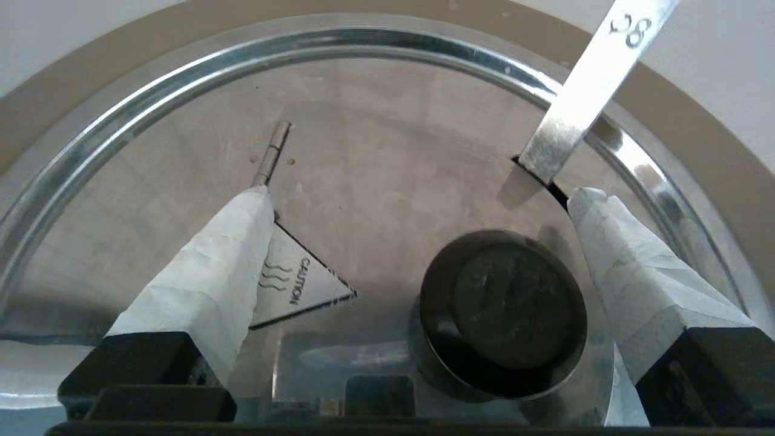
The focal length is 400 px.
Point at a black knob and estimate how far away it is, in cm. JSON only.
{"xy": [502, 314], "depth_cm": 9.9}
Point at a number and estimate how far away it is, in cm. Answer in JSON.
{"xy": [637, 34], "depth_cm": 11.5}
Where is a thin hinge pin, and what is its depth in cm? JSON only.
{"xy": [270, 154], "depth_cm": 14.6}
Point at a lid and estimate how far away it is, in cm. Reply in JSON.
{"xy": [376, 174], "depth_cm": 14.4}
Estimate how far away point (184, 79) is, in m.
0.155
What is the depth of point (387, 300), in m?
0.124
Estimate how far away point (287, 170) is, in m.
0.142
